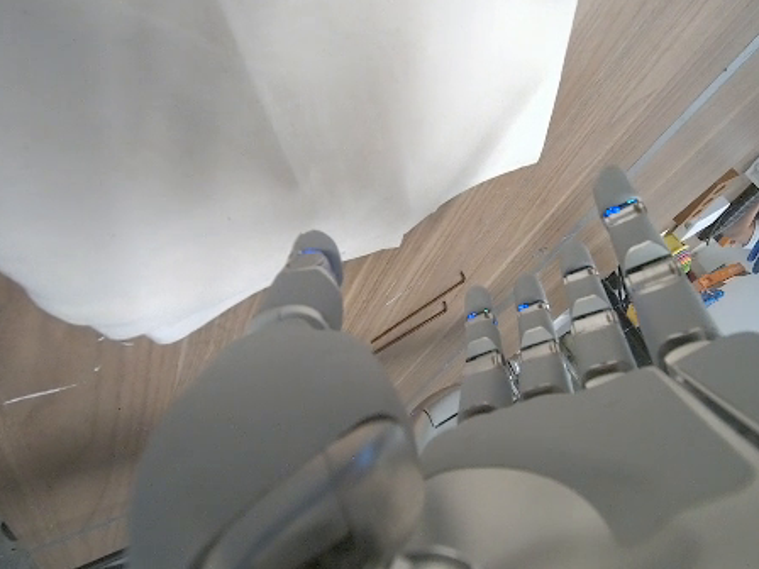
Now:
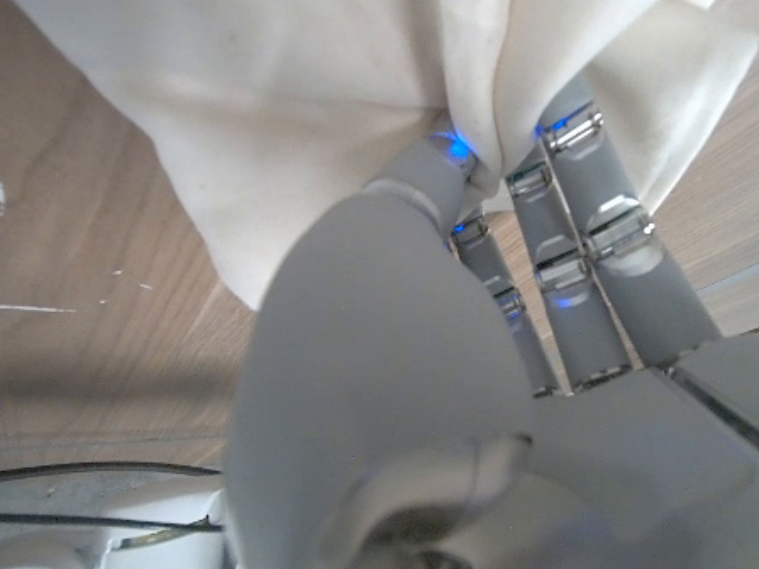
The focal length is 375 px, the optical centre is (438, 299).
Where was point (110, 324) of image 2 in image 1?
[108, 387]
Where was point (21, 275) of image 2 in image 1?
[24, 366]
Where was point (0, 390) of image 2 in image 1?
[33, 482]
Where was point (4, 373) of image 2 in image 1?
[31, 464]
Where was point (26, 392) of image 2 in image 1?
[55, 476]
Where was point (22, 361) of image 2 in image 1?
[44, 447]
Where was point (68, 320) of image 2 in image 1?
[73, 395]
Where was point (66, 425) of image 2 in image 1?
[99, 500]
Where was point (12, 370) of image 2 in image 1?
[38, 458]
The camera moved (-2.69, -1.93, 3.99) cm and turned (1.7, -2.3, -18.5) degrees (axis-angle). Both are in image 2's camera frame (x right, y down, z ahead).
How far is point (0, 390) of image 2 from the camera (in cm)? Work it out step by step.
In image 1: (33, 482)
Lens distortion: small, but non-square pixels can throw off triangulation
Depth by eye ≈ 21.8 cm
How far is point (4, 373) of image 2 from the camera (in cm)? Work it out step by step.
In image 1: (31, 464)
Lens distortion: small, but non-square pixels can throw off triangulation
Depth by eye ≈ 20.2 cm
